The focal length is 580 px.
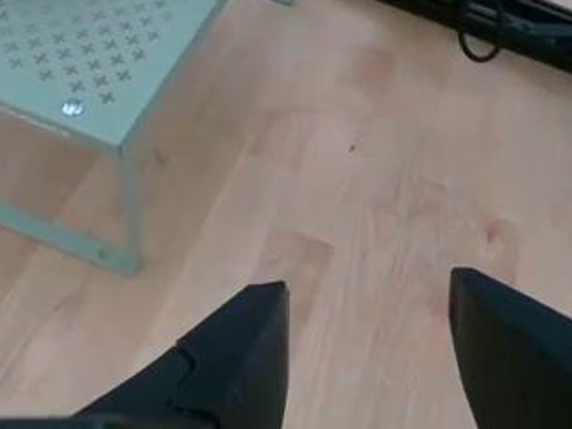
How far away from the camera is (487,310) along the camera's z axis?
0.279 feet

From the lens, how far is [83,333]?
1.229 feet

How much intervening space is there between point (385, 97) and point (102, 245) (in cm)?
27.1

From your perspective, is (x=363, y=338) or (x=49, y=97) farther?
(x=363, y=338)

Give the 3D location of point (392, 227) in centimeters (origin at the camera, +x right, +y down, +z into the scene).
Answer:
(8.3, 1.0, 44.7)

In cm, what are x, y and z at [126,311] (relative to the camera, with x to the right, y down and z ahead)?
(-10.4, 6.3, 38.5)

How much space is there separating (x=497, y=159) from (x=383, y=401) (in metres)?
0.238

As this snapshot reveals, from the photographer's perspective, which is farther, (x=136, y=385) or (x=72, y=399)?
(x=72, y=399)

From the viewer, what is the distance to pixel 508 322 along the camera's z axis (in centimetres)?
8.0

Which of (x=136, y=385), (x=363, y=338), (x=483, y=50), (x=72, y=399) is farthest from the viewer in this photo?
(x=483, y=50)

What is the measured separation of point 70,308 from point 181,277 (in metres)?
0.072

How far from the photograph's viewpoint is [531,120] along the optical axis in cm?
52.5

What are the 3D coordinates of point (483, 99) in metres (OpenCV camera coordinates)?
(0.185, -0.108, 0.531)

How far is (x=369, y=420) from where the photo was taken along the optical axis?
14.67 inches

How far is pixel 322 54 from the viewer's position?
527mm

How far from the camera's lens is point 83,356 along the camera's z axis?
36.7 cm

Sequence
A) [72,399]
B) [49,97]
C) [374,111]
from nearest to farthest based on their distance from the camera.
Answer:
[49,97] < [72,399] < [374,111]

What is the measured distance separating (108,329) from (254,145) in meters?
0.179

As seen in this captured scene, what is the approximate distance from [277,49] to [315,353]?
0.278 m

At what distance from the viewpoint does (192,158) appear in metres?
0.450

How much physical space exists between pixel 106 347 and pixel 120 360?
0.012m

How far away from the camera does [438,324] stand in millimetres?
412

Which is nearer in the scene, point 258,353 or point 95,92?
point 258,353
